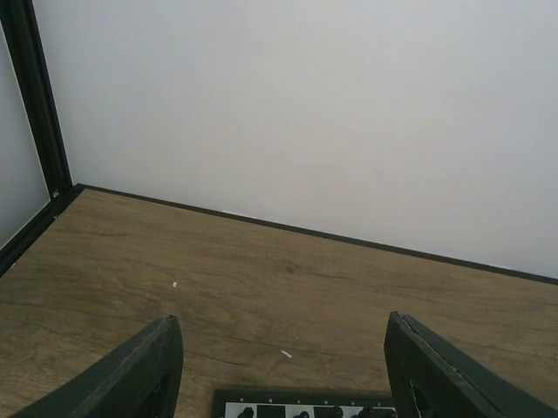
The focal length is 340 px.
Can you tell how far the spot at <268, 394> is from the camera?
37.6 centimeters.
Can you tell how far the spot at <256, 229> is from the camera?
60.7 centimeters.
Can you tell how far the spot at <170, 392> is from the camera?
8.6 centimeters.
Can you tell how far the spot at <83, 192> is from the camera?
59.1 centimeters.
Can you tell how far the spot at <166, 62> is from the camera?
48.7 centimeters.
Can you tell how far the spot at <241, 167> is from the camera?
58.6 centimeters.
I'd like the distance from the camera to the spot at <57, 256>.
47.8 centimeters.
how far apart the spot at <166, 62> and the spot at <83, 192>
27.5 centimeters.
